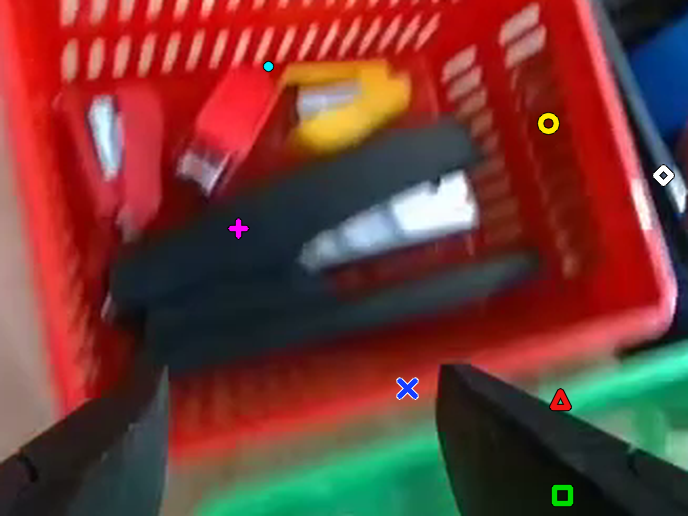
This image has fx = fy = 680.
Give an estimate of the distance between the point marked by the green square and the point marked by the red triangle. 100 millimeters.
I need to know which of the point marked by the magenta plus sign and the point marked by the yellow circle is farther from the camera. The point marked by the yellow circle.
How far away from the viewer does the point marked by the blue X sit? 155 millimeters.
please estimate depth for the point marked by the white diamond 204 millimeters.
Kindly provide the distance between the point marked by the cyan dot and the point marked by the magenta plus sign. 59 millimeters.
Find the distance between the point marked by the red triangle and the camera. 171 millimeters.
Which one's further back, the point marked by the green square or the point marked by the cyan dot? The point marked by the cyan dot.
